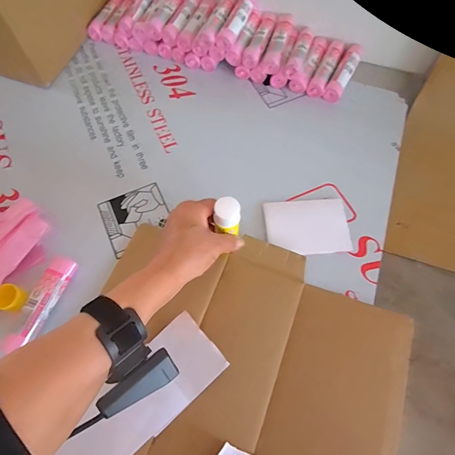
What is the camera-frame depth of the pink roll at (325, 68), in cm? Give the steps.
Edges: (339, 40), (310, 96)
Physical span across the view ≈ 11.0 cm
Apparent span = sqrt((339 - 310)^2 + (96 - 40)^2) = 63 px
Focal length ≈ 320 px
Depth = focal length * physical span / apparent span = 320 * 11.0 / 63 = 55.9 cm
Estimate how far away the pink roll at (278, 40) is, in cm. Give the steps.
Edges: (289, 15), (265, 74)
Physical span across the view ≈ 11.1 cm
Apparent span = sqrt((289 - 265)^2 + (74 - 15)^2) = 64 px
Depth = focal length * physical span / apparent span = 320 * 11.1 / 64 = 55.5 cm
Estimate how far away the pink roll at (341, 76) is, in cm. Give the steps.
Edges: (359, 45), (327, 101)
Physical span across the view ≈ 11.2 cm
Apparent span = sqrt((359 - 327)^2 + (101 - 45)^2) = 64 px
Depth = focal length * physical span / apparent span = 320 * 11.2 / 64 = 56.0 cm
